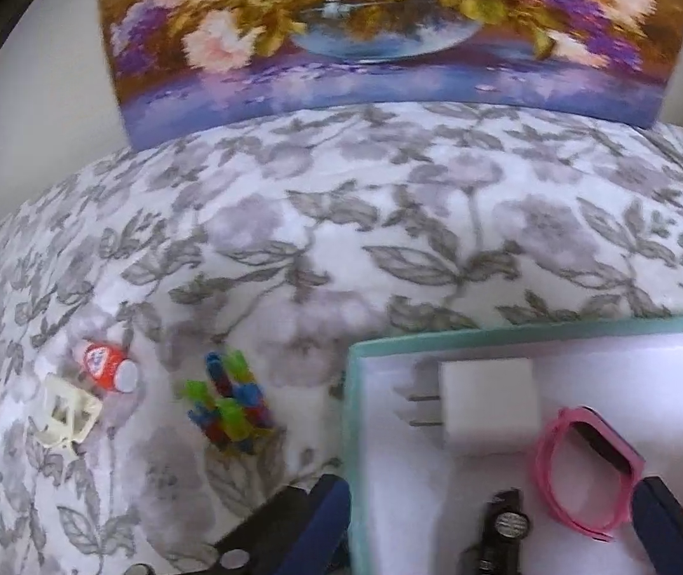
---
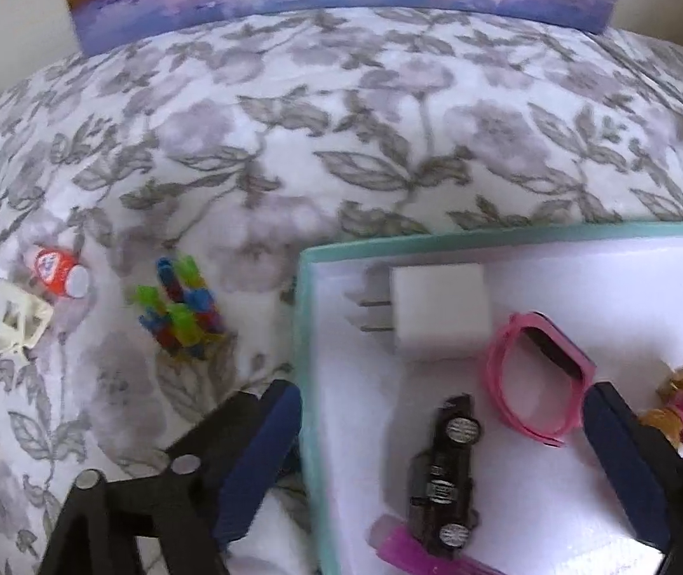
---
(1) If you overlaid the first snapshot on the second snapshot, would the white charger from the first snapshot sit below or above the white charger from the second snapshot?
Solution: Below.
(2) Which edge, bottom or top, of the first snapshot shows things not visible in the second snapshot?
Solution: Top.
